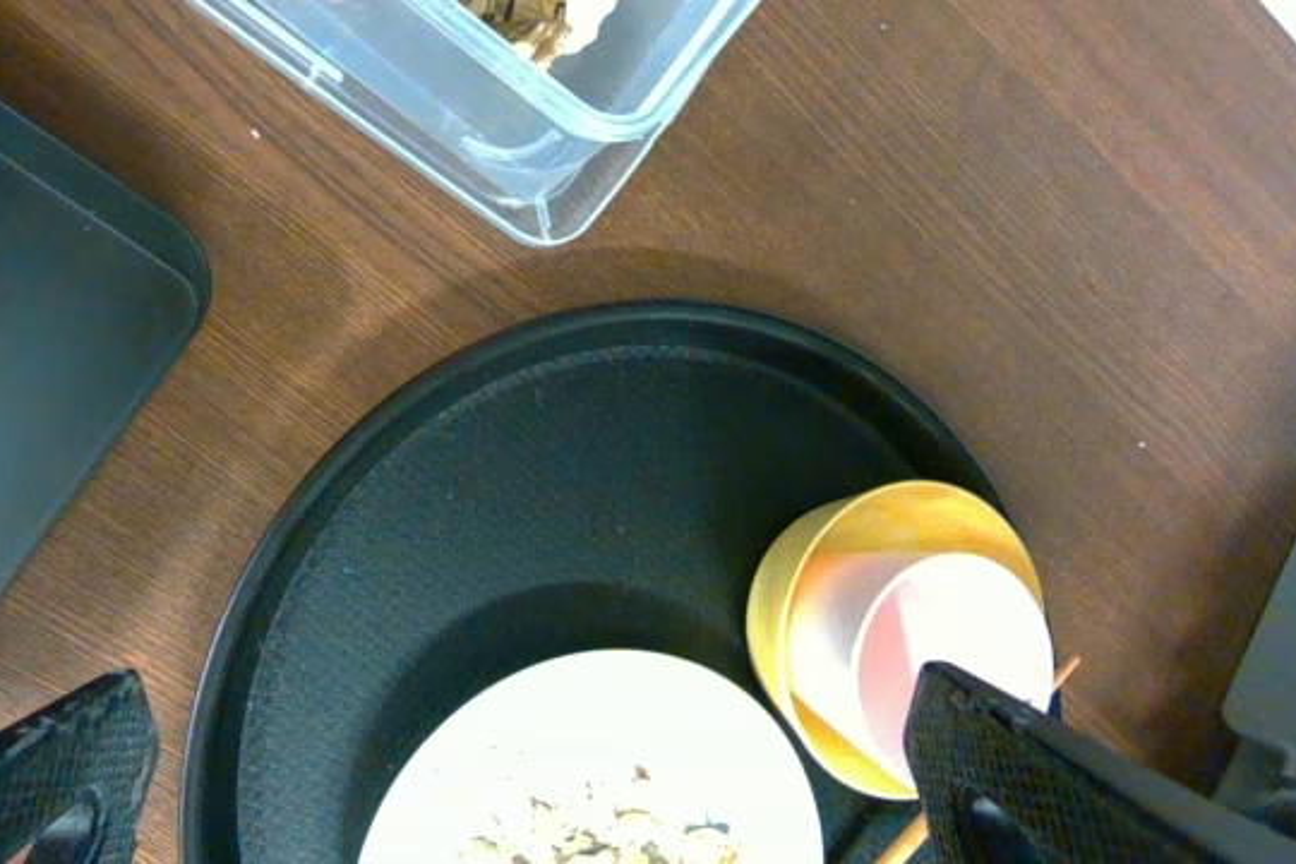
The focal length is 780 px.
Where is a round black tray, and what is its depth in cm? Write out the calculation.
Pixel: (543, 512)
Opposite edges: (199, 694), (909, 395)
Span in pixels = √((909 - 199)² + (694 - 395)²) = 770 px
Real span ≈ 30.1 cm
Depth = focal length × real span / span in pixels = 780 × 30.1 / 770 = 30.5 cm
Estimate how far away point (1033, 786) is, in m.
0.072
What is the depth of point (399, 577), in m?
0.293
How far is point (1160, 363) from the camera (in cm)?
40.1
